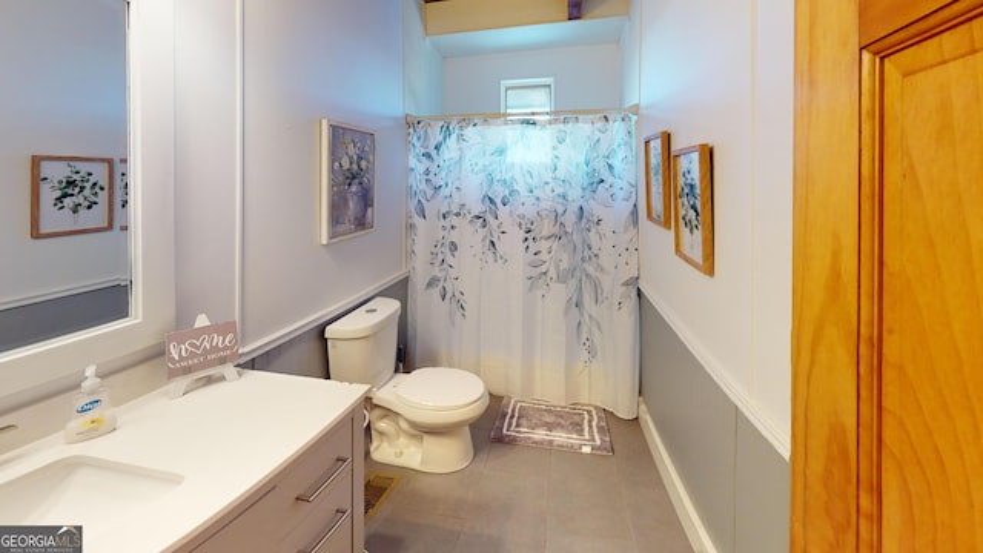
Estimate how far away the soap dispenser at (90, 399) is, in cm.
103.4
